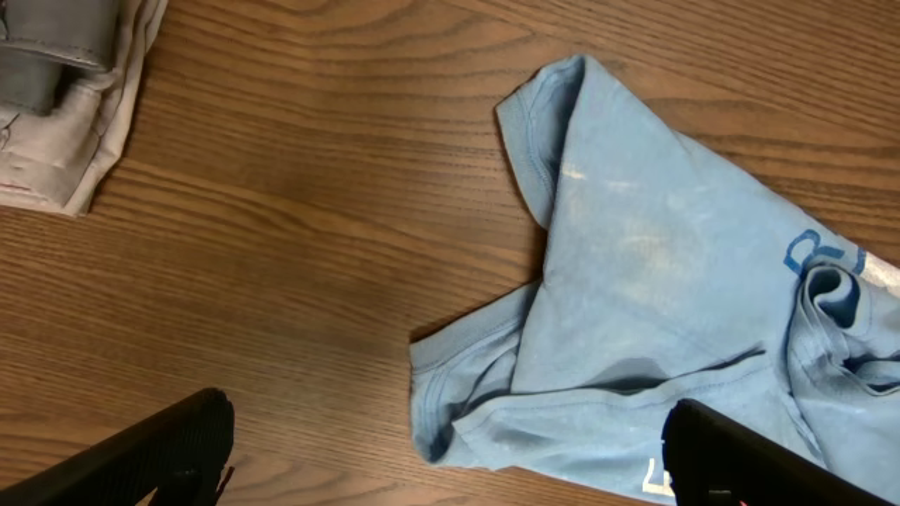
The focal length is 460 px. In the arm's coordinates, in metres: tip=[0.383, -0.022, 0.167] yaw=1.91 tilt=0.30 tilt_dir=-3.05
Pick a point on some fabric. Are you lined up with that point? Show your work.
Fabric: pixel (705, 300)
Spot straight below the gripper: (427, 262)
Gap right in the image ≈ 0.159 m
Gap up in the image ≈ -0.019 m
Image right, in the arm's axes = (cos(yaw), sin(yaw)) = (cos(1.91), sin(1.91)) = (-0.333, 0.943)
Image up, in the arm's axes = (-sin(yaw), cos(yaw)) = (-0.943, -0.333)
Move = gap right × image right + gap up × image up = 0.159 × (-0.333, 0.943) + (-0.019) × (-0.943, -0.333) = (-0.035, 0.156) m
New position = tip + move = (0.383, -0.022) + (-0.035, 0.156) = (0.348, 0.134) m
Distance to move = √((-0.035)² + 0.156²) = 0.160 m
Lined up (within 0.02 m)? 0.160 ≥ 0.02, so no
